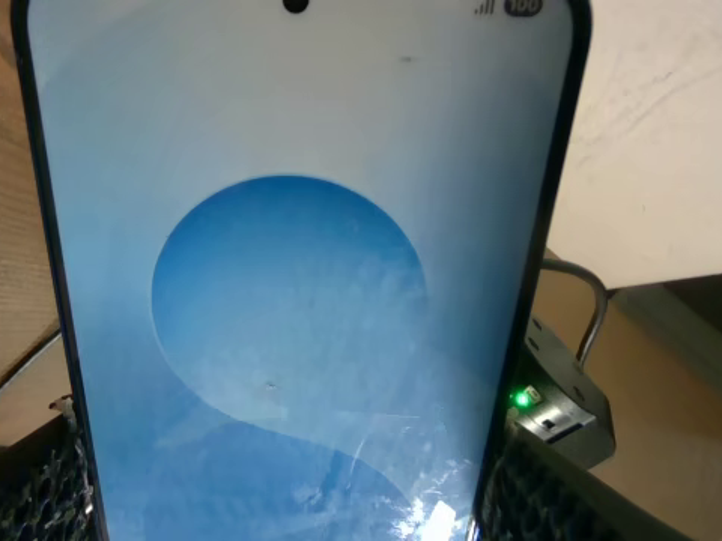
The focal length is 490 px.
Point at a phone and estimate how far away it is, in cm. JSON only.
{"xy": [298, 151], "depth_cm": 7.1}
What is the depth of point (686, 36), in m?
0.37
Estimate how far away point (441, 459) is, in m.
0.09
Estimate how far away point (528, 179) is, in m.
0.07
